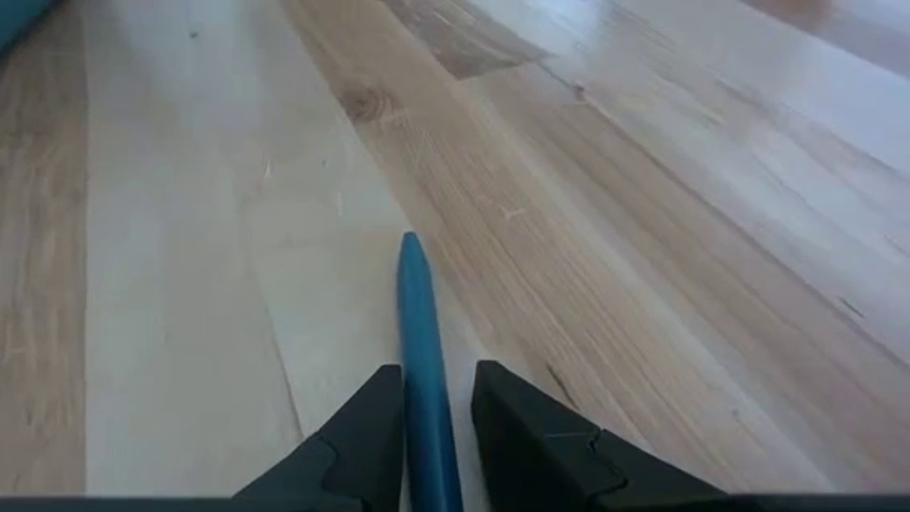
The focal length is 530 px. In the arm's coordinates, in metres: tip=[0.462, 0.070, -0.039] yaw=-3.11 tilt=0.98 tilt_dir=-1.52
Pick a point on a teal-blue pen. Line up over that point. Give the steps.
Teal-blue pen: pixel (423, 380)
Spot straight below the gripper: (442, 383)
Offset right in the image ~ -0.005 m
Offset up in the image ~ -0.013 m
Image right, in the arm's axes = (cos(yaw), sin(yaw)) = (cos(-3.11), sin(-3.11)) = (-1.000, -0.032)
Image up, in the arm's axes = (-sin(yaw), cos(yaw)) = (0.032, -1.000)
Move = offset right * image right + offset up * image up = -0.005 * (-1.000, -0.032) + (-0.013) * (0.032, -1.000) = (0.005, 0.013) m
New position = tip + move = (0.462, 0.070) + (0.005, 0.013) = (0.467, 0.083) m
Distance to move = sqrt(0.005**2 + 0.013**2) = 0.014 m
Lined up before moving (within 0.02 m)? 0.014 < 0.02, so yes
